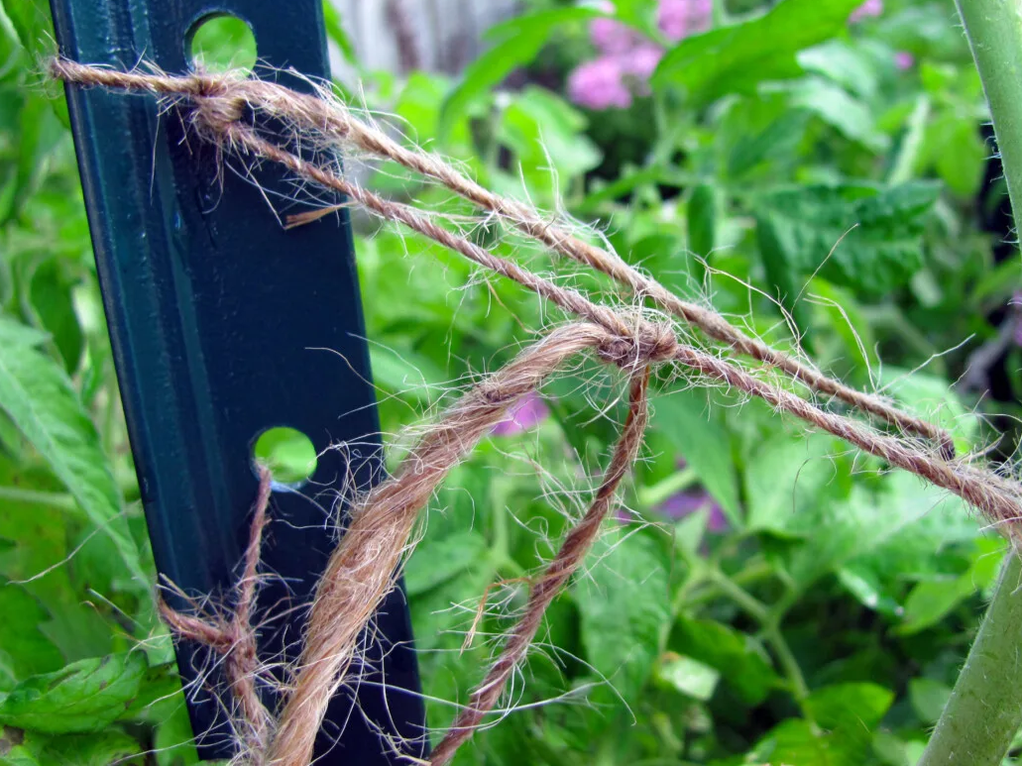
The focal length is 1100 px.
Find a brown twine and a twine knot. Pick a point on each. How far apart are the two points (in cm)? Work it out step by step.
Brown twine: at (523, 216), depth ≈ 13.1 cm
Twine knot: at (638, 347), depth ≈ 12.4 cm
Offset in the image plane ≈ 2.1 cm
Depth offset = 13.1 - 12.4 = 0.7 cm
Straight-line distance = sqrt(offset in the image plane^2 + depth offset^2) = sqrt(2.1^2 + 0.7^2) = 2.2 cm
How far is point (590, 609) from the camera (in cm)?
16.8
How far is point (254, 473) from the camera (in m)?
0.137
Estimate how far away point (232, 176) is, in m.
0.133
